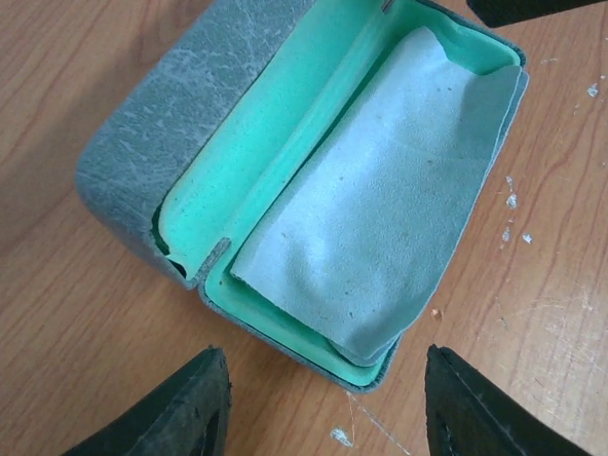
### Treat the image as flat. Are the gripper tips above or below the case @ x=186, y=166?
Below.

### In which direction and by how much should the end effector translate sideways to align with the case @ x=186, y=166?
2.4 cm to the left.

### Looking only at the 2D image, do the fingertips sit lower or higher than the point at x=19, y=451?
Higher.

